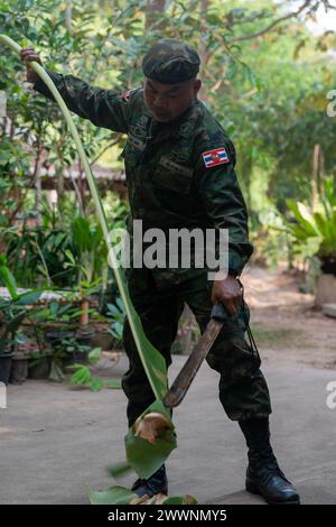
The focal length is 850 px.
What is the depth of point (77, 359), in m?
6.129
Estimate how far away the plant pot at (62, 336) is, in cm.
607.8
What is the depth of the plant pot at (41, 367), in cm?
597.7
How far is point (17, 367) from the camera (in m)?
5.770
